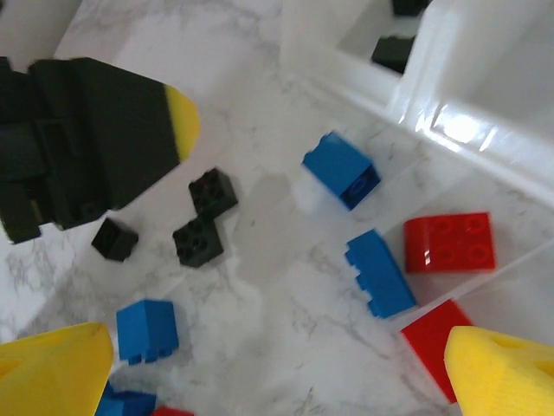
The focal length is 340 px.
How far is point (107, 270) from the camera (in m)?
0.337
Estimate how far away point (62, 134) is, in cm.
12.9
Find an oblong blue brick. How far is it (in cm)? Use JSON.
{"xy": [379, 273], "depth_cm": 19.0}
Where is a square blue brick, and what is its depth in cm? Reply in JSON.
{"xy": [342, 169], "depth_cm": 21.9}
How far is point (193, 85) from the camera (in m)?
0.362
